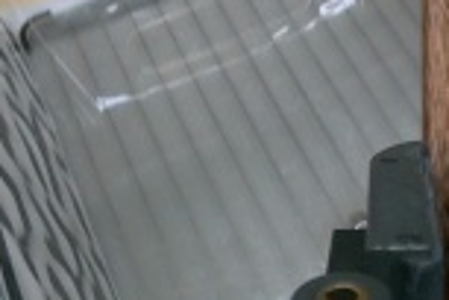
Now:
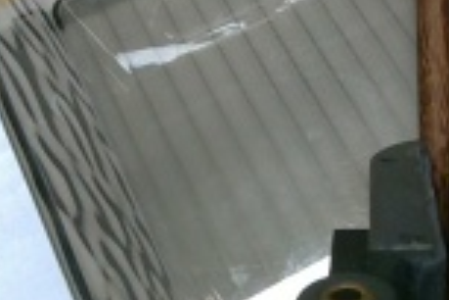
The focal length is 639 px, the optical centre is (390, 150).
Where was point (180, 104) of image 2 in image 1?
[148, 134]
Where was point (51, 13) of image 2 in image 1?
[18, 34]
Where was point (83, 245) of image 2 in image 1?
[27, 267]
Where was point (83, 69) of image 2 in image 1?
[47, 92]
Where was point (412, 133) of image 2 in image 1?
hidden
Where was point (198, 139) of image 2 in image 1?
[165, 170]
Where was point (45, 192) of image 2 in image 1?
out of view
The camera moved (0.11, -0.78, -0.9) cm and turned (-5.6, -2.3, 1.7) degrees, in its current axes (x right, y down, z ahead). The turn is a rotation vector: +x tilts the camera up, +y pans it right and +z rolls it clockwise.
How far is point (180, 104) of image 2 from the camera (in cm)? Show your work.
Match in image 1: (148, 134)
Lens distortion: small
Without the rotation = (148, 134) rotated by (5.6, 2.3, -1.7) degrees = (174, 79)
Shift in y = 79 - 104 = -25 px
Pixels from centre = 79 - 150 = -71 px
Depth = (focal length * move down - pixels from centre * move ahead) / shift = (639 * (-0.78) - (-71) * (-0.9)) / (-25) = (-498.42 - 63.9) / (-25) = -562.32 / (-25) = 22.5 cm
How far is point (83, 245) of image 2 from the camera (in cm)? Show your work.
Match in image 1: (27, 267)
Lens distortion: small
Without the rotation = (27, 267) rotated by (5.6, 2.3, -1.7) degrees = (67, 212)
Shift in y = 212 - 245 = -33 px
Pixels from centre = 212 - 150 = 62 px
Depth = (focal length * move down - pixels from centre * move ahead) / shift = (639 * (-0.78) - 62 * (-0.9)) / (-33) = (-498.42 - (-55.8)) / (-33) = -442.62 / (-33) = 13.4 cm
